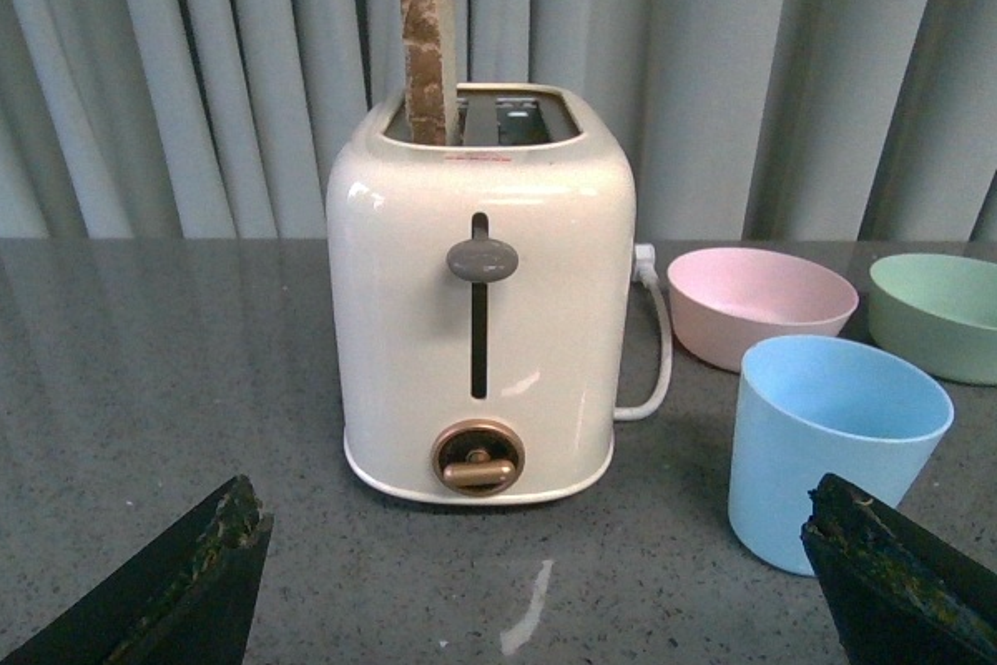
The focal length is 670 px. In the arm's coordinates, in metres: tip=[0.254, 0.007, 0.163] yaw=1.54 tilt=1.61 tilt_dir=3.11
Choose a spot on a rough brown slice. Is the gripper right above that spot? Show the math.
Rough brown slice: at (427, 45)
Where the gripper would land: below the picture
Error right in the picture ≈ -0.026 m
Error up in the picture ≈ 0.232 m
Picture right, in the arm's axes = (cos(yaw), sin(yaw)) = (cos(1.54), sin(1.54)) = (0.031, 1.000)
Picture up, in the arm's axes = (-sin(yaw), cos(yaw)) = (-1.000, 0.031)
Move = error right × picture right + error up × picture up = -0.026 × (0.031, 1.000) + 0.232 × (-1.000, 0.031) = (-0.233, -0.019) m
New position = tip + move = (0.254, 0.007) + (-0.233, -0.019) = (0.021, -0.012) m
Length of the move = √((-0.233)² + (-0.019)²) = 0.234 m
Lined up (within 0.02 m)? 0.234 ≥ 0.02, so no
